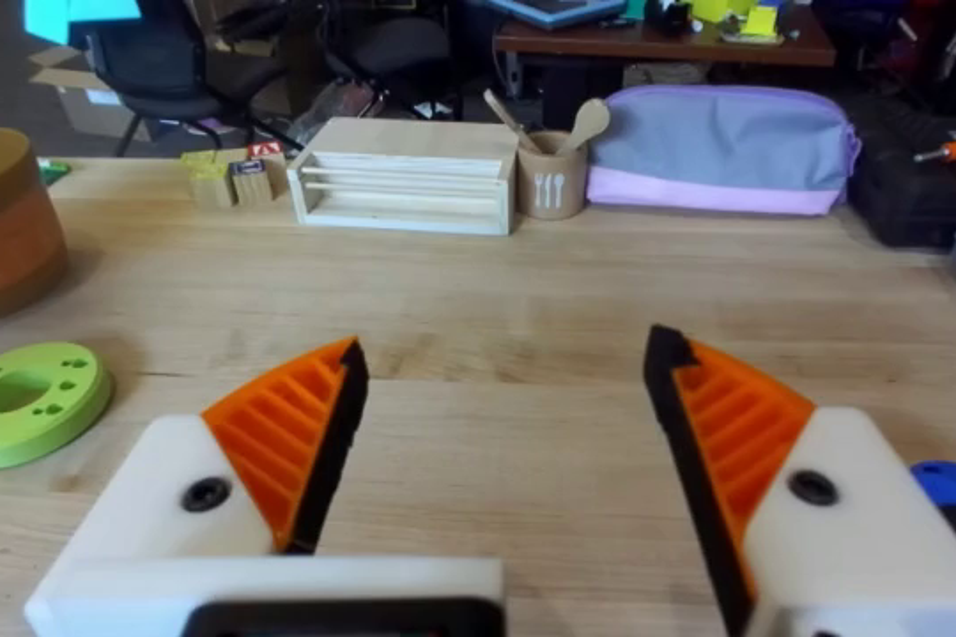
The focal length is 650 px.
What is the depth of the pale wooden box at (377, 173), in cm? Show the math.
True size ≈ 19.1 cm
Edges: (289, 169), (513, 180)
Apparent size = √((513 - 289)² + (180 - 169)²) = 224 px
Depth = focal length × true size / apparent size = 650 × 19.1 / 224 = 55.4 cm
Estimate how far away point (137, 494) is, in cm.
11.9
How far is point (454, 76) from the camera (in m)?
2.63
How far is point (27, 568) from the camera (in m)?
0.32
